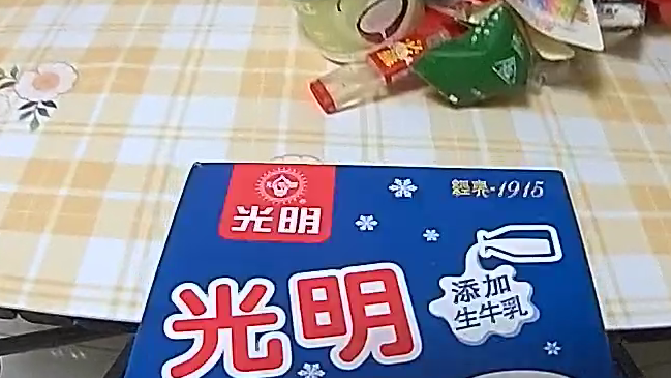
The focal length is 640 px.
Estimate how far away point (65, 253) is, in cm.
25.7
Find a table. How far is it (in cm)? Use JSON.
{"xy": [63, 104], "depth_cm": 33.0}
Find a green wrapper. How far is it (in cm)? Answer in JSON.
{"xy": [477, 67], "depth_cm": 33.4}
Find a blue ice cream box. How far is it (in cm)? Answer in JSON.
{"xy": [373, 362], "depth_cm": 10.2}
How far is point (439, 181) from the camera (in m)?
0.138
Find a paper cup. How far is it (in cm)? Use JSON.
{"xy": [358, 0], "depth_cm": 33.2}
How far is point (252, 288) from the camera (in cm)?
11.3
